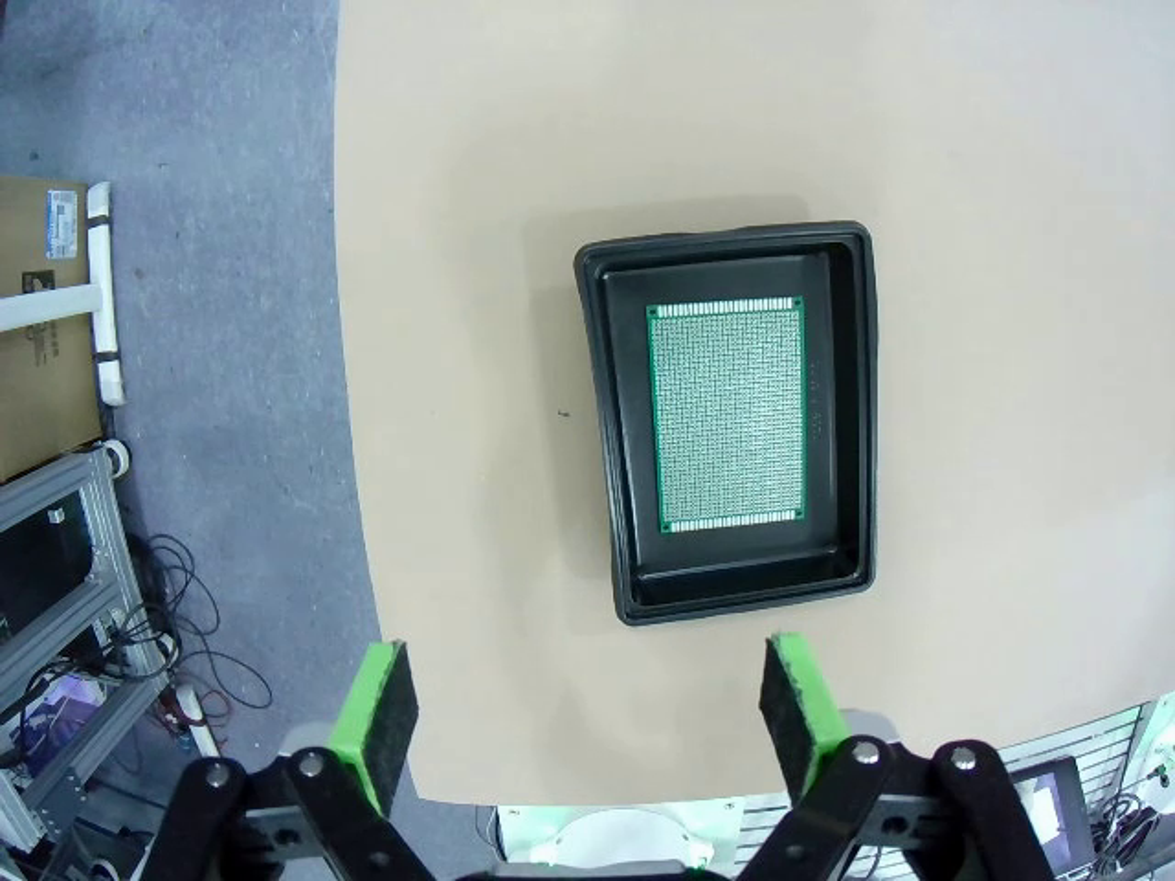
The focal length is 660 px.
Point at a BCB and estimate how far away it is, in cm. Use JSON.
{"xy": [727, 419], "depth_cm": 33.0}
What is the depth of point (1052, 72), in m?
0.271
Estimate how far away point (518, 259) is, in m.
0.308
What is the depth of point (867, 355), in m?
0.293
